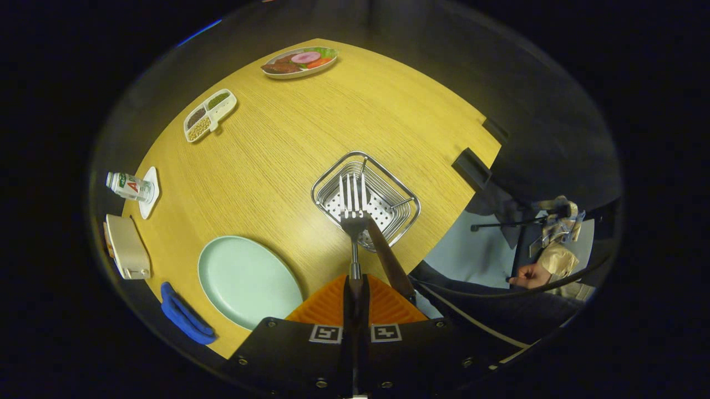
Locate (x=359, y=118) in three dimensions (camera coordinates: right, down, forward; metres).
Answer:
(-0.002, -0.178, 0.296)

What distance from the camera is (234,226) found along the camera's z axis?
0.234m

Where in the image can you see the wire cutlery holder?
[332, 183]

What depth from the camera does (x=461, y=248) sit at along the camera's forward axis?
3.935 feet

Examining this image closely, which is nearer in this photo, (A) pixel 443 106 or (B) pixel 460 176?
(B) pixel 460 176

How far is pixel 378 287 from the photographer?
11.6 centimetres

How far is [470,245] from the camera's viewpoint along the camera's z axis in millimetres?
1210

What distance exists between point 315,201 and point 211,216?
0.202 m

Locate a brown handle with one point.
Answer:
(388, 258)

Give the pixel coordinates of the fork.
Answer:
[353, 213]

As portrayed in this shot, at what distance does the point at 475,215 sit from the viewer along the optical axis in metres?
1.264

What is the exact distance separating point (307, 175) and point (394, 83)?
33.4cm

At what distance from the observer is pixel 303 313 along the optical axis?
0.262 feet

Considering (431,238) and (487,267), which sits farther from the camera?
(487,267)

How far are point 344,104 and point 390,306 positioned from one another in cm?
36.8

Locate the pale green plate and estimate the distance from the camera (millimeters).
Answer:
(244,280), 211 millimeters

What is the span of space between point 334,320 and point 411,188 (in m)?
0.241

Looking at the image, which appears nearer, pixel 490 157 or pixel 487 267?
pixel 490 157

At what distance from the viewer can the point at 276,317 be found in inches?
8.04

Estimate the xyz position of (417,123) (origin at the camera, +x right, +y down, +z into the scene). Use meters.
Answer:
(0.112, -0.179, 0.306)

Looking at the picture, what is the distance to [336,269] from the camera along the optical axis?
0.239 metres
